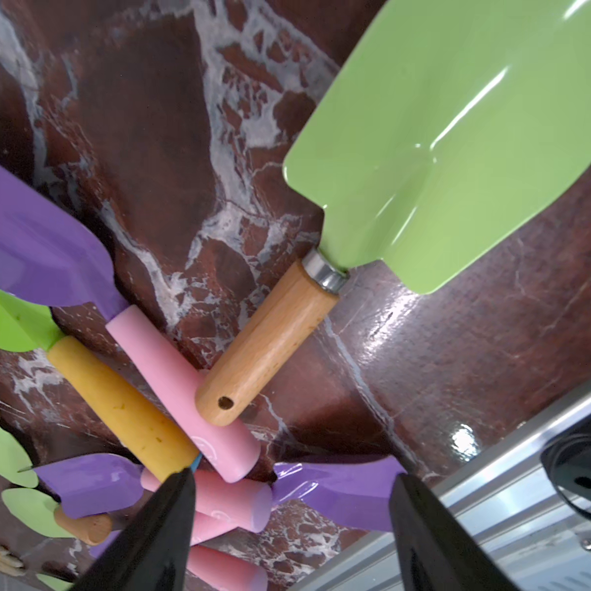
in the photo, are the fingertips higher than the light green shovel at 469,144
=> No
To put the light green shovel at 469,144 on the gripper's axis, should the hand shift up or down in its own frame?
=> Up
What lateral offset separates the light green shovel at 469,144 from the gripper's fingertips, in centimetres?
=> Right by 5.3 centimetres
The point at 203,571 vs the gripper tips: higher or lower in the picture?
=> Lower
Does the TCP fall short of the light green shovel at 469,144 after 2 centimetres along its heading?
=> Yes
